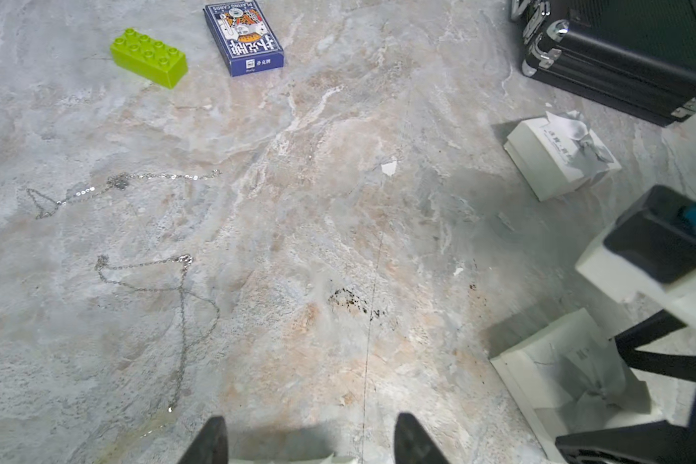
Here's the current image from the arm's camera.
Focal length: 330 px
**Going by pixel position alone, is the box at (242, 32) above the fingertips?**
Yes.

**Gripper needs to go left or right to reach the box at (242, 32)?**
Left.

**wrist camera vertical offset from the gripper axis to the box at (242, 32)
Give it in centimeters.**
Up by 10.9 cm.

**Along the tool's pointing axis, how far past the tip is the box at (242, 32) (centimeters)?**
About 35.1 cm.

